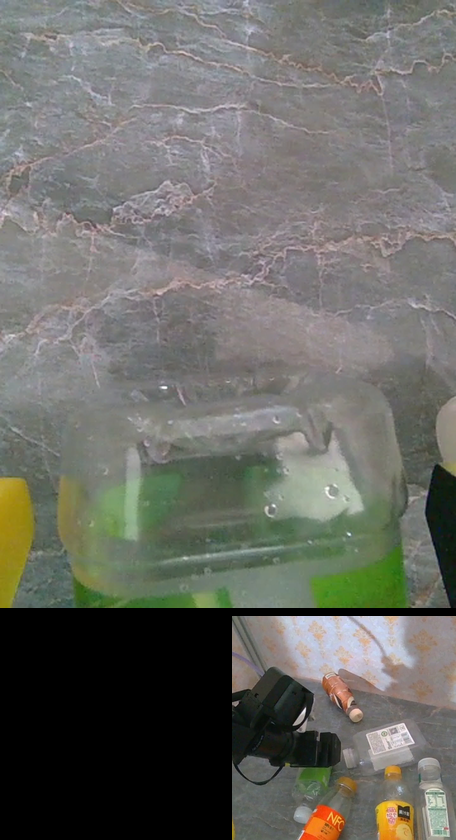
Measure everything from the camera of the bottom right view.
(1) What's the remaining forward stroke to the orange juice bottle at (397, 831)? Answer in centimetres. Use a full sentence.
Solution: The axial distance from the jaws to the orange juice bottle at (397, 831) is 19.0 centimetres.
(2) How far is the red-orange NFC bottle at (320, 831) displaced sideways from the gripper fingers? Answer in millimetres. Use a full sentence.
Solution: Compared with the fingertips, the red-orange NFC bottle at (320, 831) sits off to the side by 53 millimetres left.
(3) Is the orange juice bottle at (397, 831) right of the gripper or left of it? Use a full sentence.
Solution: To center on the orange juice bottle at (397, 831), the arm must translate right.
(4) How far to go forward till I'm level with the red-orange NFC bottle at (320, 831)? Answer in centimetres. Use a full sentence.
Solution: In the pointing direction, the distance still to close between the jaws and the red-orange NFC bottle at (320, 831) is 20.3 centimetres.
